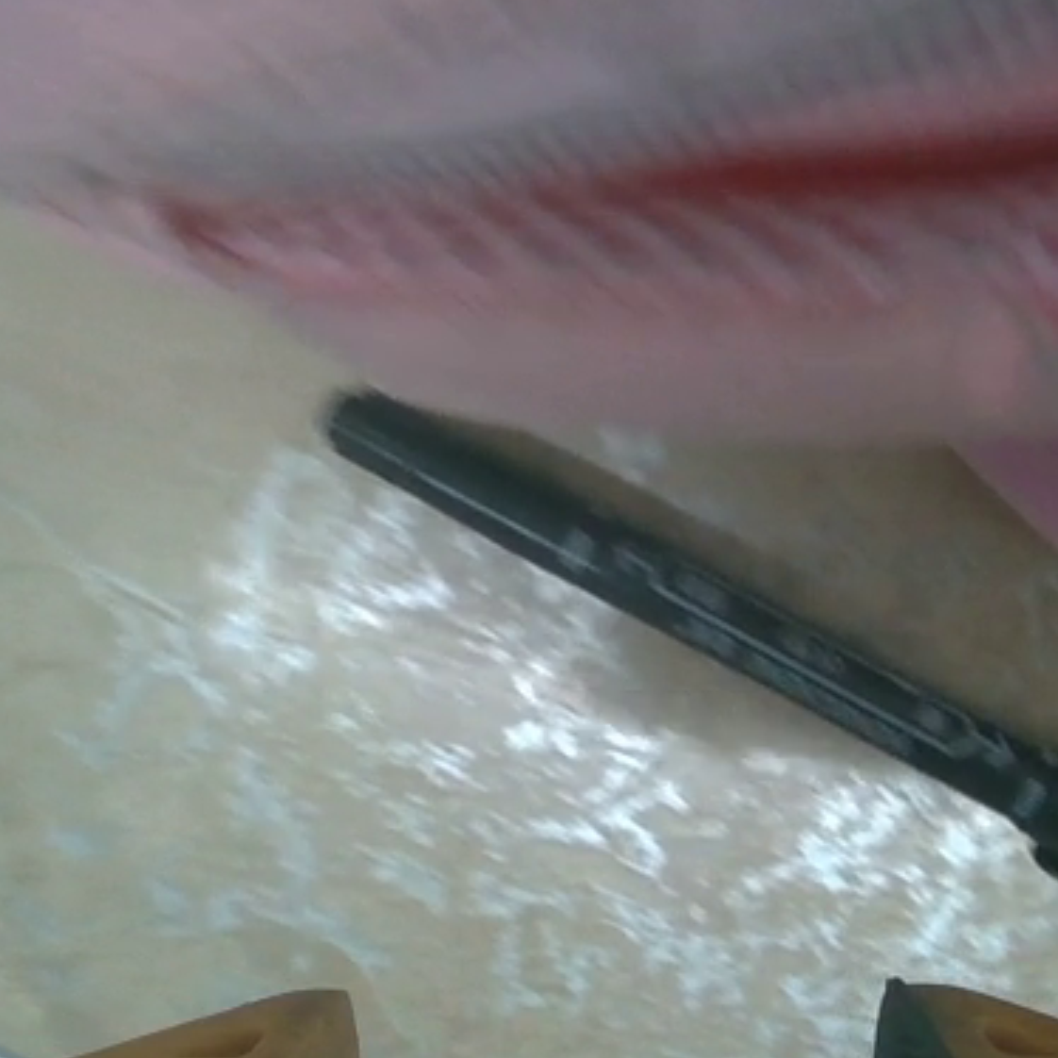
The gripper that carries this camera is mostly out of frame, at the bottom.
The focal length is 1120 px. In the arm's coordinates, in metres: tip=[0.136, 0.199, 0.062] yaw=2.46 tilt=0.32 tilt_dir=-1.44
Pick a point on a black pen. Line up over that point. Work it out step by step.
Black pen: pixel (852, 691)
Spot straight below the gripper: (722, 807)
Offset right in the image ≈ 0.016 m
Offset up in the image ≈ 0.018 m
Image right, in the arm's axes = (cos(yaw), sin(yaw)) = (cos(2.46), sin(2.46)) = (-0.777, 0.630)
Image up, in the arm's axes = (-sin(yaw), cos(yaw)) = (-0.630, -0.777)
Move = offset right × image right + offset up × image up = 0.016 × (-0.777, 0.630) + 0.018 × (-0.630, -0.777) = (-0.024, -0.004) m
Target = tip + move = (0.136, 0.199) + (-0.024, -0.004) = (0.112, 0.195) m
Distance to move = √((-0.024)² + (-0.004)²) = 0.024 m
Lined up before moving (within 0.02 m)? 0.024 ≥ 0.02, so no
